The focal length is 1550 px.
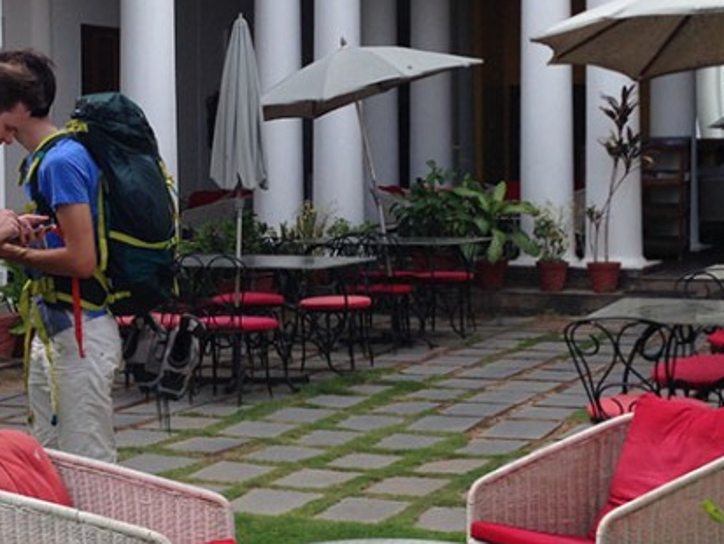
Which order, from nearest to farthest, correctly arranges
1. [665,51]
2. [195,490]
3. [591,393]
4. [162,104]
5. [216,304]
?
1. [195,490]
2. [591,393]
3. [665,51]
4. [216,304]
5. [162,104]

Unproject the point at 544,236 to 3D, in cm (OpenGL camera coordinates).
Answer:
(164, 33, -1396)

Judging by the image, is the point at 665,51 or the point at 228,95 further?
the point at 228,95

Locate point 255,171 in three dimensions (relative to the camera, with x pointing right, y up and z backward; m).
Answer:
(-0.71, 0.67, -10.29)

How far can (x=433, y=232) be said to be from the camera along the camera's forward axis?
13953mm

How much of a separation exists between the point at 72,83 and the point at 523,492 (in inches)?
501

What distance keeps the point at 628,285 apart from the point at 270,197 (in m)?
3.54

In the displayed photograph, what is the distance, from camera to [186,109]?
62.4 ft

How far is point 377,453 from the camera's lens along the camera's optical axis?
765 centimetres

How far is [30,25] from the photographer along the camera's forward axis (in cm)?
1565

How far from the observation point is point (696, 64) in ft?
24.4

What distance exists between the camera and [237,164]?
403 inches

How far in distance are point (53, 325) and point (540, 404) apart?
4.60 meters

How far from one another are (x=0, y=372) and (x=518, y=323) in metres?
4.74

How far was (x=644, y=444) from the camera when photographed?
4.56 metres

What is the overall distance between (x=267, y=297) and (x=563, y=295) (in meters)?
4.46

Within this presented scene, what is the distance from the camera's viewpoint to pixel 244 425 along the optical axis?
27.8 ft

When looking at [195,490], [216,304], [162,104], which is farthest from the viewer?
[162,104]

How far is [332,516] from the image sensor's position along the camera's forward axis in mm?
6355

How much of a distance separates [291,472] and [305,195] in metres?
10.6

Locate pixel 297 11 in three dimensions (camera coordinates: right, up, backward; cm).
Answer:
(-65, 259, -1531)

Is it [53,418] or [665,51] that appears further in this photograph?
[665,51]
